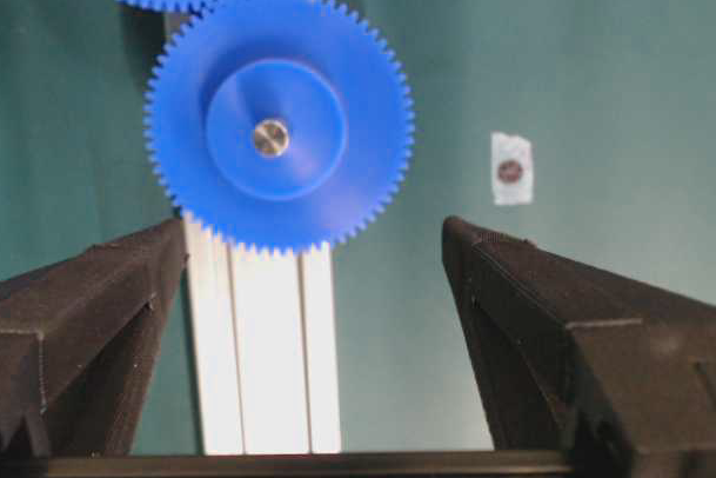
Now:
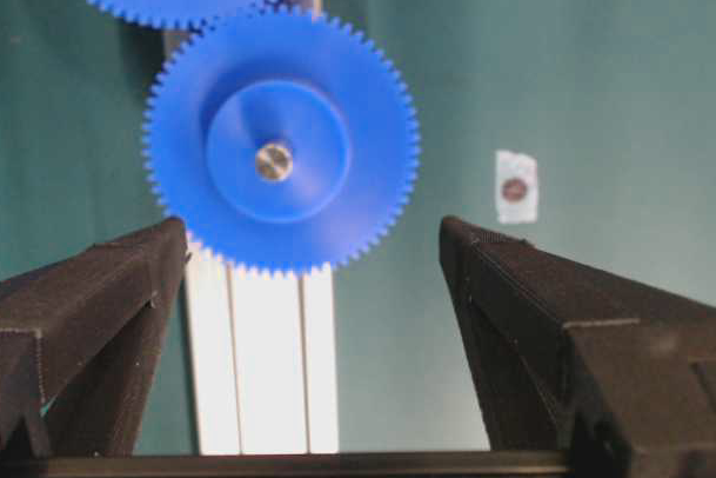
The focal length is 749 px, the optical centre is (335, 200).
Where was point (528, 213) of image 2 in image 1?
[524, 195]
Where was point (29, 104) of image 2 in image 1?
[34, 92]
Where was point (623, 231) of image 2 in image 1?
[618, 212]
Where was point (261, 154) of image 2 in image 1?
[259, 130]
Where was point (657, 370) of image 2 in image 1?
on the gripper
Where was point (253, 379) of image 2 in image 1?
[254, 361]
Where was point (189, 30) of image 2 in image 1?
[189, 12]
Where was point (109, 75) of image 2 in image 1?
[112, 63]
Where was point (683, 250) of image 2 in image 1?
[678, 230]
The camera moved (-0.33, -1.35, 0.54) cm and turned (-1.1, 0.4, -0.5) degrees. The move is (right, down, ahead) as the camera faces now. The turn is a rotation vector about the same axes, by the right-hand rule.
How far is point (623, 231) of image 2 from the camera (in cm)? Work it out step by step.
Match in image 1: (618, 212)
Lens distortion: small
Without the rotation = (618, 212) rotated by (1.1, -0.4, 0.5) degrees = (612, 200)
Disparity in y = 200 - 231 = -31 px
Pixels from centre = 200 - 200 = 0 px
Depth = (focal length * move down - pixels from centre * move ahead) / disparity = (749 * (-1.35) - 0 * 0.54) / (-31) = (-1011.15 - 0) / (-31) = -1011.15 / (-31) = 32.6 cm
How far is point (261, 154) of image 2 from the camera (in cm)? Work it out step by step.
Match in image 1: (259, 130)
Lens distortion: small
Without the rotation = (259, 130) rotated by (1.1, -0.4, 0.5) degrees = (254, 115)
Disparity in y = 115 - 154 = -39 px
Pixels from centre = 115 - 200 = -85 px
Depth = (focal length * move down - pixels from centre * move ahead) / disparity = (749 * (-1.35) - (-85) * 0.54) / (-39) = (-1011.15 - (-45.9)) / (-39) = -965.25 / (-39) = 24.8 cm
